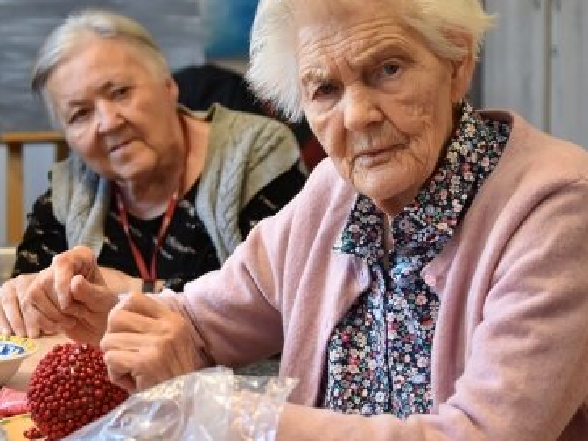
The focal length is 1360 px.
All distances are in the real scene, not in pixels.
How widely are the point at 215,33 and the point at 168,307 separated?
120 inches

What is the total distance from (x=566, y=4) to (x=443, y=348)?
3.10 metres

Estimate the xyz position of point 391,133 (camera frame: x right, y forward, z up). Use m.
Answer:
(0.11, 1.54, 0.10)

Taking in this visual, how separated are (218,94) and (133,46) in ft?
2.90

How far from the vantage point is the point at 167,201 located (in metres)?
2.77

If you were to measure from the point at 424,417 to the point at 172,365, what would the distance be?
32 centimetres

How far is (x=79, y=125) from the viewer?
109 inches

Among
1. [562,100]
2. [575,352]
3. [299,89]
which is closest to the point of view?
[575,352]

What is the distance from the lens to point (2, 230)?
456cm

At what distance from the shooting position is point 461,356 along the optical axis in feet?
4.91

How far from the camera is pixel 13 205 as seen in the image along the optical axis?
13.5 ft

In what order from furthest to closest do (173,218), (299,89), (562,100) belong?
(562,100) > (173,218) > (299,89)

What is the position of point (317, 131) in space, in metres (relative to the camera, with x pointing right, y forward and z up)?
(0.03, 1.61, 0.10)

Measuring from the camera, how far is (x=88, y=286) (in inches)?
69.7

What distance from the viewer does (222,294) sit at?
5.80ft

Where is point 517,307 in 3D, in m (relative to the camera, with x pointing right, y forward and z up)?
(0.22, 1.37, -0.09)

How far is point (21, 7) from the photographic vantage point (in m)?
4.15

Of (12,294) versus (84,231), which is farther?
(84,231)

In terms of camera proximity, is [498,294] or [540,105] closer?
[498,294]

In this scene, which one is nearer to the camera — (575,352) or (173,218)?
(575,352)

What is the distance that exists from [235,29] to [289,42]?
10.2 feet

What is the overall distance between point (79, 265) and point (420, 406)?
1.67ft

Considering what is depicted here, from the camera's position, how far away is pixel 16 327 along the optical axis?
1849 mm
